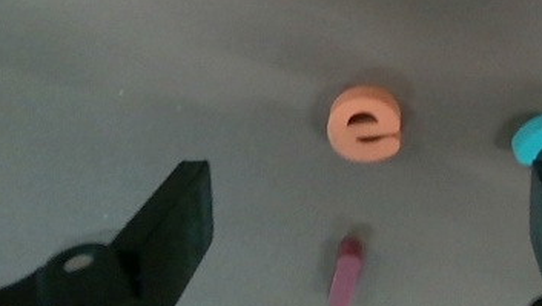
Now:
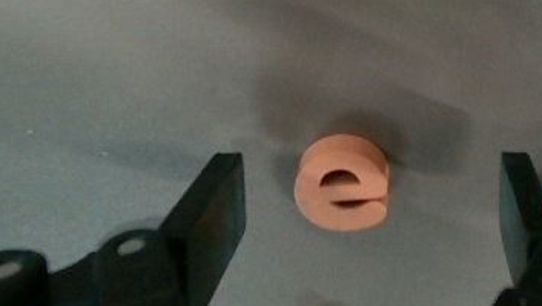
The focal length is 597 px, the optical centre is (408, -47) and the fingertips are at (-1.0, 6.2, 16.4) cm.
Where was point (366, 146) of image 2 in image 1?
[382, 94]
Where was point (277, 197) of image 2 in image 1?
[312, 136]
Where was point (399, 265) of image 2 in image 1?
[413, 190]
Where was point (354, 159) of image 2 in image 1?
[373, 104]
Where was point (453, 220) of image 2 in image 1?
[454, 152]
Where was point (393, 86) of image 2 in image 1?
[402, 47]
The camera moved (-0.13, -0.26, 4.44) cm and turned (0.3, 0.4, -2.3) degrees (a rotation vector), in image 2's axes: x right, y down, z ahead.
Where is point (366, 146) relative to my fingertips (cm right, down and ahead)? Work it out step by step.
Match in image 1: (382, 94)
Lens distortion: small
Without the rotation = (382, 94) rotated by (-0.3, -0.4, 2.3) degrees = (372, 96)
Shift in y = 96 - 146 = -50 px
Pixels from centre = 96 - (-47) = 143 px
Depth = (focal length * move down - pixels from centre * move ahead) / shift = (597 * (-0.26) - 143 * 4.44) / (-50) = (-155.22 - 634.92) / (-50) = -790.14 / (-50) = 15.8 cm
Right of the camera = (x - centre x) * depth / focal length = (366 - 408) * 15.8 / 597 = -1.1 cm
Down from the camera = (y - centre y) * depth / focal length = (146 - (-47)) * 15.8 / 597 = 5.1 cm
Offset = (right, down, depth) - fingertips = (-1.1, 5.1, 15.8) - (-1.0, 6.2, 16.4) = (-0.1, -1.1, -0.6) cm
Between the fingers? maybe
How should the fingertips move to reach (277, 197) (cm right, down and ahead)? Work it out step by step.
Match in image 1: (312, 136)
Lens distortion: small
Without the rotation = (312, 136) rotated by (-0.3, -0.4, 2.3) degrees = (300, 136)
Shift in y = 136 - 197 = -61 px
Pixels from centre = 136 - (-47) = 183 px
Depth = (focal length * move down - pixels from centre * move ahead) / shift = (597 * (-0.26) - 183 * 4.44) / (-61) = (-155.22 - 812.52) / (-61) = -967.74 / (-61) = 15.9 cm
Right of the camera = (x - centre x) * depth / focal length = (277 - 408) * 15.9 / 597 = -3.5 cm
Down from the camera = (y - centre y) * depth / focal length = (197 - (-47)) * 15.9 / 597 = 6.5 cm
Offset = (right, down, depth) - fingertips = (-3.5, 6.5, 15.9) - (-1.0, 6.2, 16.4) = (-2.5, 0.3, -0.5) cm
Between the fingers? maybe
